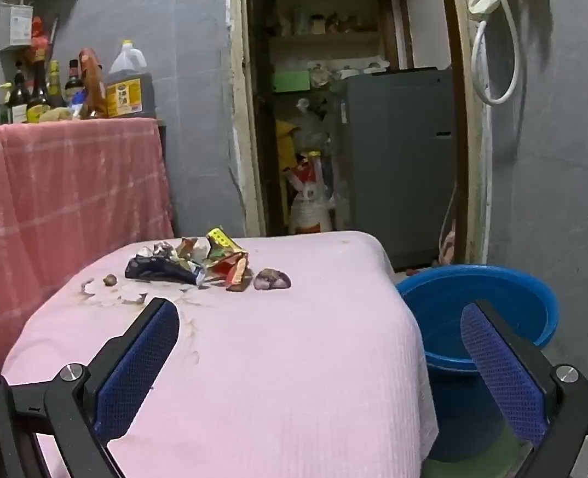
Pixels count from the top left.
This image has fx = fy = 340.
<question>Which of the spot at [330, 360] and the spot at [275, 35] is the camera farther from?</question>
<answer>the spot at [275, 35]</answer>
<question>Give an estimate of the distance between the spot at [330, 360] and the spot at [349, 302].</question>
<answer>8.7 centimetres</answer>
<question>Which has the larger depth value, the spot at [349, 302] or the spot at [328, 429]?</question>
<answer>the spot at [349, 302]</answer>
<question>Tell me the distance from the camera to the spot at [206, 106].</question>
<answer>86.9 centimetres</answer>
<question>Say the depth of the spot at [513, 319].</question>
<answer>47.0 centimetres</answer>
<question>40 centimetres — is the spot at [191, 184] closer than that to the camera?</question>
<answer>no</answer>
<question>Can you estimate how far the spot at [513, 319] is from the spot at [206, 106]?</question>
<answer>89.4 centimetres</answer>
